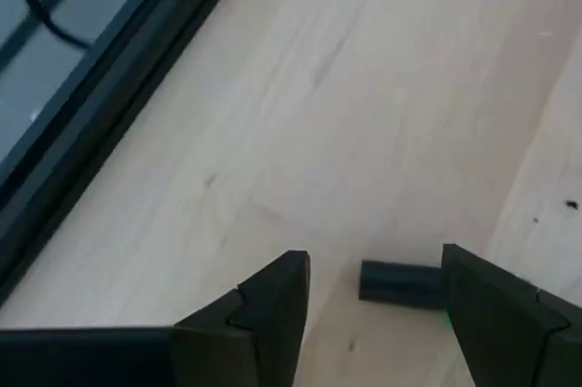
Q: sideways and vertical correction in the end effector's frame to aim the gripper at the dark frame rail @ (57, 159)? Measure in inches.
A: left: 4.7 inches, up: 0.9 inches
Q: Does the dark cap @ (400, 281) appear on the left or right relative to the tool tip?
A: right
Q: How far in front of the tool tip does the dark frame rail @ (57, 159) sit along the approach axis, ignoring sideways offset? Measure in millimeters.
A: 34 millimeters
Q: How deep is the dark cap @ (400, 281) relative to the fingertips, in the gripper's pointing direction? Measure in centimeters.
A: 1.3 centimeters
